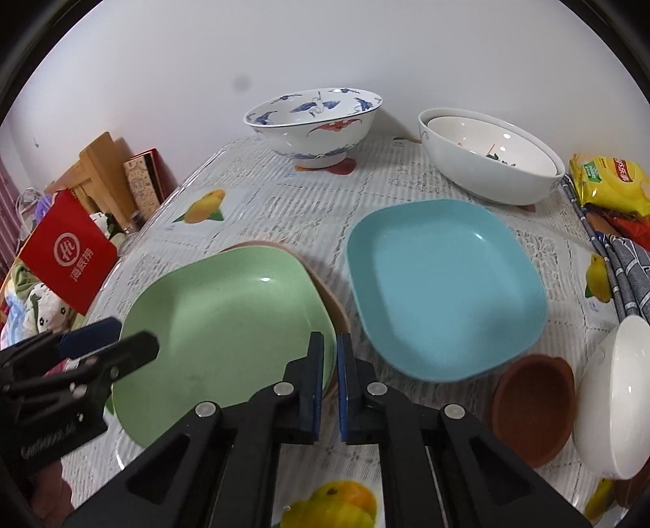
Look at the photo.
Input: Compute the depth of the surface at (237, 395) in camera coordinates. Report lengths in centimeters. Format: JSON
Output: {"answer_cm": 14.1}
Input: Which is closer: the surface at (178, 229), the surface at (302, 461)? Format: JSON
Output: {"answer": "surface at (302, 461)"}
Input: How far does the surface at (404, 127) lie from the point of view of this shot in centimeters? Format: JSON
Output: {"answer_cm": 34.0}
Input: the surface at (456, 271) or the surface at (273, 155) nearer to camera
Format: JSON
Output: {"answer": "surface at (456, 271)"}
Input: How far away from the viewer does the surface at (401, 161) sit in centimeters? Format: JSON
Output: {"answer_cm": 30.2}
